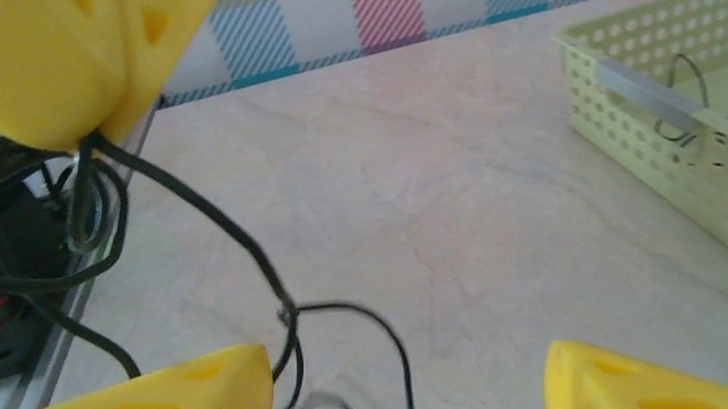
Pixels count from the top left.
To bring the tool in line with the grey handle strip, nudge it right.
Seen from the camera, the grey handle strip lies at a depth of 28.7 centimeters.
